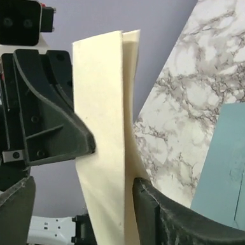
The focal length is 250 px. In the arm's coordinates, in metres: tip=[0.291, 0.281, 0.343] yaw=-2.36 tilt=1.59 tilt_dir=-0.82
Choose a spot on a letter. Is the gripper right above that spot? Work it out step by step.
Letter: pixel (107, 123)
Going straight down, the gripper lands at: (106, 190)
Gap right in the image: about 0.034 m
Gap up in the image: about 0.019 m
Image right, in the arm's axes = (cos(yaw), sin(yaw)) = (cos(-2.36), sin(-2.36)) = (-0.710, -0.704)
Image up, in the arm's axes = (-sin(yaw), cos(yaw)) = (0.704, -0.710)
Move = gap right * image right + gap up * image up = 0.034 * (-0.710, -0.704) + 0.019 * (0.704, -0.710) = (-0.011, -0.037) m
Target = tip + move = (0.291, 0.281) + (-0.011, -0.037) = (0.280, 0.244) m
Length of the move = sqrt((-0.011)^2 + (-0.037)^2) = 0.039 m
Lined up (within 0.02 m)? 0.039 >= 0.02, so no
